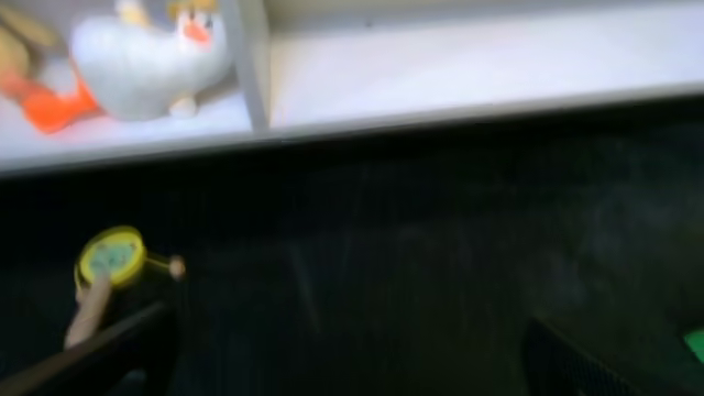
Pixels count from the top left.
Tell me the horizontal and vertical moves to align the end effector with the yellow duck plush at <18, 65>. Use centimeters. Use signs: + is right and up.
-21.2, 4.2
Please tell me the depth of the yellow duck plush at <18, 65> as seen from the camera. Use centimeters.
22.6
